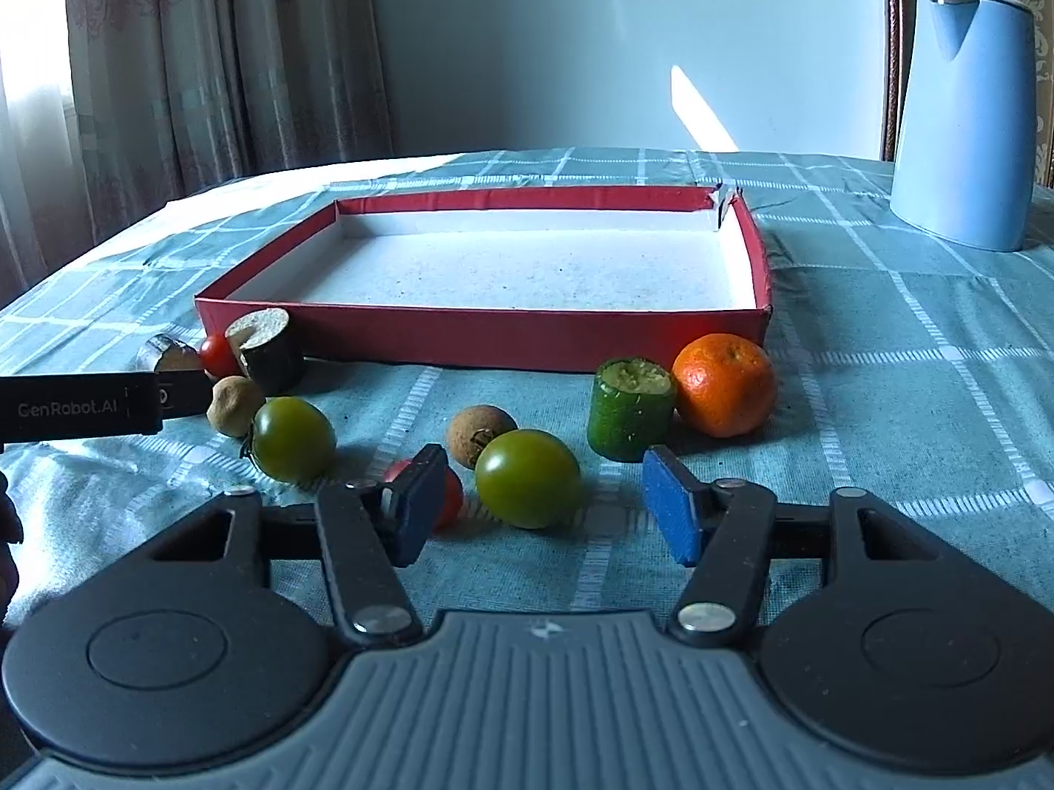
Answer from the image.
- Relative to the light blue kettle at 964,177, where is the red tomato at 216,353 along the camera's left/right, up/down and forward/back axes? [m] Use signs: + is left and up and forward.
= [0.520, -0.138, -0.097]
- If the robot picked up the light blue kettle, would it need to carry it left or right to reach the red box at 541,277?
= left
- If the green tomato at 528,477 stays put, which way does the red tomato at 216,353 go to reach it, right or left?
= right
